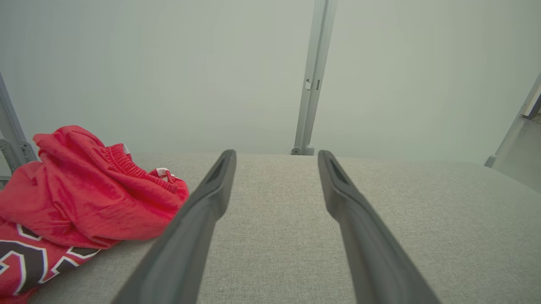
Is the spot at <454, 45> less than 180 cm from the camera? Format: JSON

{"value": true}

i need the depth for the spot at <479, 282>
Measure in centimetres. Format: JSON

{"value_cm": 23}

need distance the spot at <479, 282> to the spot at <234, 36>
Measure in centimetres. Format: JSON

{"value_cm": 74}

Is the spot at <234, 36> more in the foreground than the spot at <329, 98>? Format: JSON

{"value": true}

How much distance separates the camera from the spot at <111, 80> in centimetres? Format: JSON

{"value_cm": 64}

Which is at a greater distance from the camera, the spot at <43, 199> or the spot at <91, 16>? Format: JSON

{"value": "spot at <91, 16>"}

